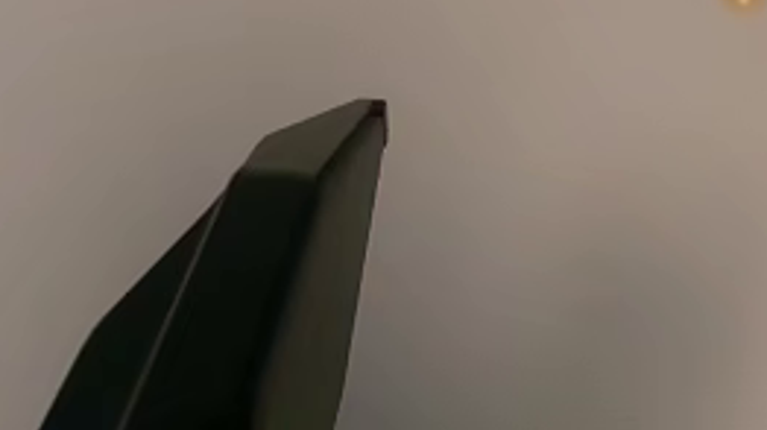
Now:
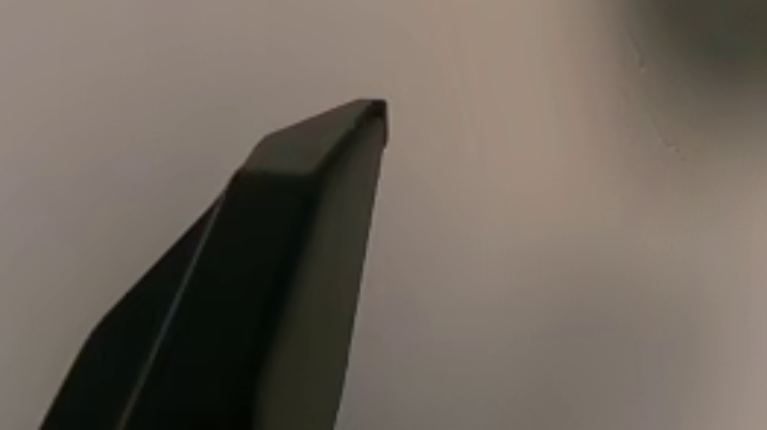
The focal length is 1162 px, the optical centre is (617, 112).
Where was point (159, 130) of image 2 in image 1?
[72, 59]
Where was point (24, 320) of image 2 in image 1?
out of view
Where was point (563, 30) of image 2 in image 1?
out of view
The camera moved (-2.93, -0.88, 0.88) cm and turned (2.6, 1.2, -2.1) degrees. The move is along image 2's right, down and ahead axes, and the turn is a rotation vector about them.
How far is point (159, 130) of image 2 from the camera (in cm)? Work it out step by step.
Same point in image 1: (72, 59)
Lens distortion: small
Without the rotation = (72, 59) rotated by (-2.6, -1.2, 2.1) degrees = (44, 91)
Parallax in x = 44 - 159 = -115 px
Pixels from centre = 44 - 617 = -573 px
Depth = (focal length * move right - pixels from centre * move ahead) / parallax = (1162 * (-2.93) - (-573) * 0.88) / (-115) = (-3404.66 - (-504.24)) / (-115) = -2900.42 / (-115) = 25.2 cm
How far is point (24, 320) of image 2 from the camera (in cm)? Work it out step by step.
Same point in image 1: out of view, so can't triangulate
Depth ≈ 23.8 cm
